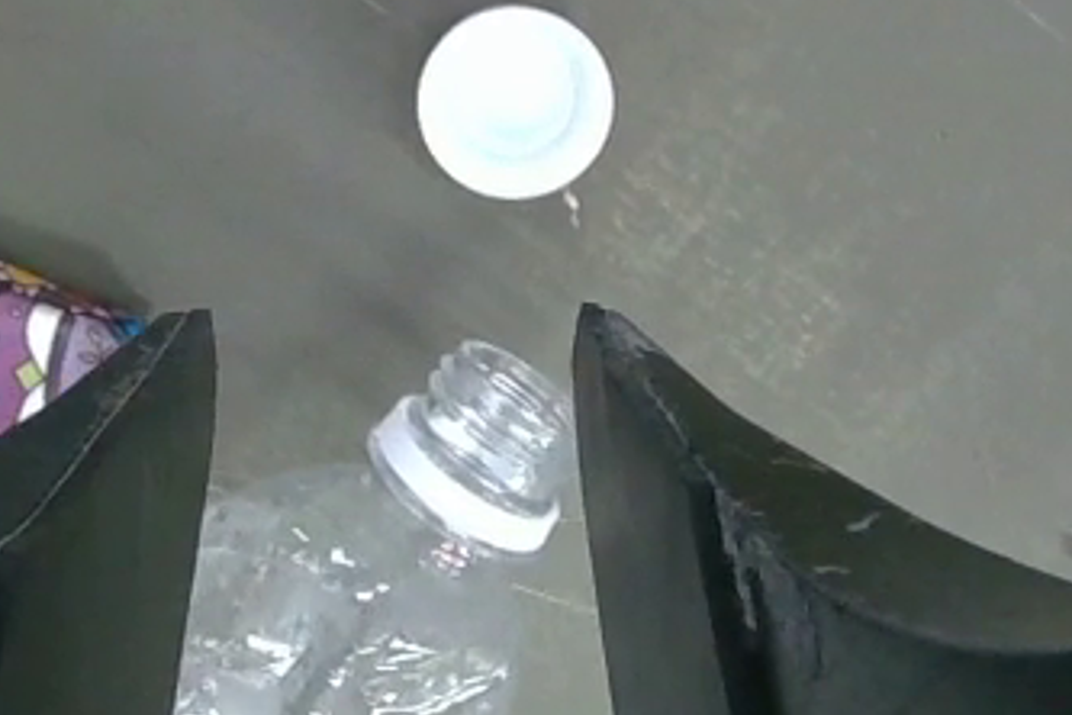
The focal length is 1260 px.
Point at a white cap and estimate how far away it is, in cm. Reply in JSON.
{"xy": [516, 85], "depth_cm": 20.2}
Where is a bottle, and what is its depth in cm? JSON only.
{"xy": [346, 677], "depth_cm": 19.3}
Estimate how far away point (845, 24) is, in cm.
21.1
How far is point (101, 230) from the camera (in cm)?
22.5
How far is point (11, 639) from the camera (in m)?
0.076
